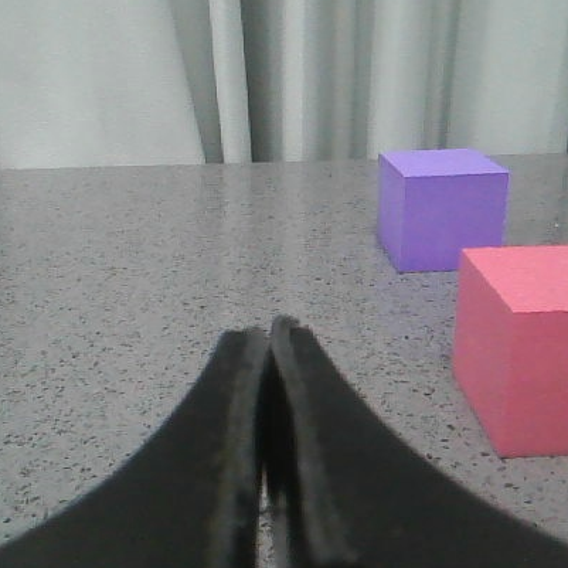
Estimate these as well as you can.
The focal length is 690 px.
[request] To focus on the purple cube at (441, 196) instead of the pink-red cube at (567, 350), should a photographer set the lens farther or nearer? Format: JSON
[reply] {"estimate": "farther"}
[request] Rebuilding this photo as paper cutout layers, should the pink-red cube at (567, 350) be placed in front of the purple cube at (441, 196)? Format: JSON
[reply] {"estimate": "yes"}
[request] Turn the image upside down: which of the purple cube at (441, 196) or the pink-red cube at (567, 350) would now appear lower? Format: JSON
[reply] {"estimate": "the purple cube"}
[request] Pushing it away from the image centre, which direction does the purple cube at (441, 196) go: right or left? Format: JSON
[reply] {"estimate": "right"}
